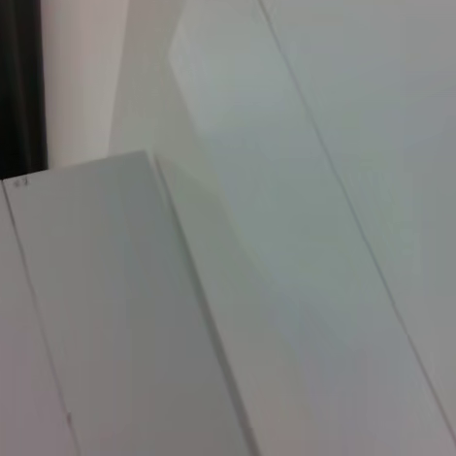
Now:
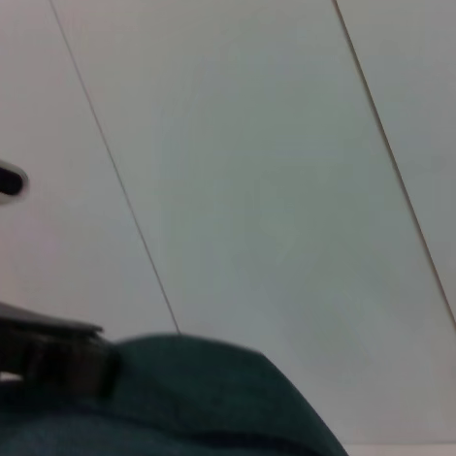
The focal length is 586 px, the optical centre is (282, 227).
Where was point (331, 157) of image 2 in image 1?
out of view
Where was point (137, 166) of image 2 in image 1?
[416, 281]
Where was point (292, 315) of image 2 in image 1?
out of view
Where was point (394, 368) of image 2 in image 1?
out of view
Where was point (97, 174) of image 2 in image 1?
[373, 285]
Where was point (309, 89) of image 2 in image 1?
out of view
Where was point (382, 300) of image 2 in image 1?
out of view
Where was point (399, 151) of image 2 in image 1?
out of view
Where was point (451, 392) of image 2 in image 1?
out of view
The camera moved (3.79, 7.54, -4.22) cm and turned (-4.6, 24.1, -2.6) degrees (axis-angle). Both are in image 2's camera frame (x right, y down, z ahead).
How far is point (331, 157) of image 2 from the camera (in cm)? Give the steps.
In image 1: out of view, so can't triangulate
Depth ≈ 49.3 cm
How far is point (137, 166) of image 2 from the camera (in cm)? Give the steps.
In image 1: (416, 281)
Lens distortion: small
Corrected for the turn = (416, 281) rotated by (4.6, -24.1, 2.6) degrees = (164, 233)
Disparity in y = 233 - 166 = 67 px
Pixels from centre = 233 - 227 = 6 px
Depth = (focal length · move down - pixels from centre · move ahead) / disparity = (586 · 7.54 - 6 · (-4.22)) / 67 = (4418.44 - (-25.32)) / 67 = 4443.76 / 67 = 66.3 cm
